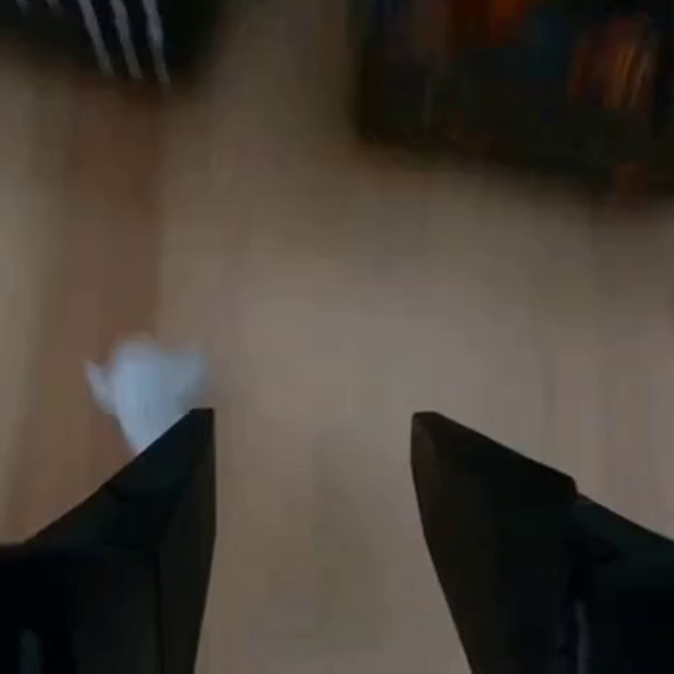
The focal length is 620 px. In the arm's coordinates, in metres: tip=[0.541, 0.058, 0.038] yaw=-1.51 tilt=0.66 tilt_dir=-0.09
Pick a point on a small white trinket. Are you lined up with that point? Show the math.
Small white trinket: pixel (144, 384)
Spot straight below the gripper: (314, 462)
Error right in the picture ≈ -0.038 m
Error up in the picture ≈ 0.015 m
Picture right, in the arm's axes = (cos(yaw), sin(yaw)) = (cos(-1.51), sin(-1.51)) = (0.061, -0.998)
Picture up, in the arm's axes = (-sin(yaw), cos(yaw)) = (0.998, 0.061)
Move = error right * picture right + error up * picture up = -0.038 * (0.061, -0.998) + 0.015 * (0.998, 0.061) = (0.013, 0.039) m
Goal = tip + move = (0.541, 0.058) + (0.013, 0.039) = (0.554, 0.097) m
Length of the move = sqrt(0.013^2 + 0.039^2) = 0.041 m
Lined up (within 0.02 m)? 0.041 >= 0.02, so no
